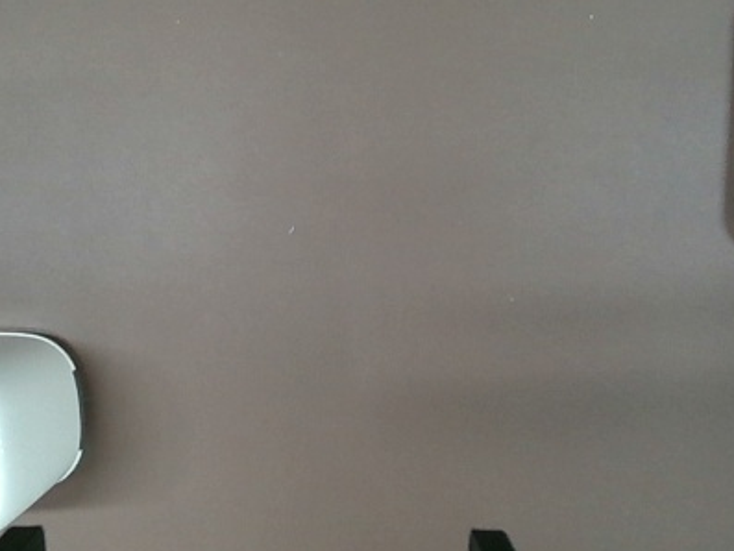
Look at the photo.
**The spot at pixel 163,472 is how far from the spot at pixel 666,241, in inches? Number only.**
18.8

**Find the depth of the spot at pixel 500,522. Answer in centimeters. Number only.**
63.5

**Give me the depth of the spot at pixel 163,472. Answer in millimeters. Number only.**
613

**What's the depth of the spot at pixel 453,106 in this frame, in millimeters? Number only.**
617

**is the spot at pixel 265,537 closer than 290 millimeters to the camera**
no

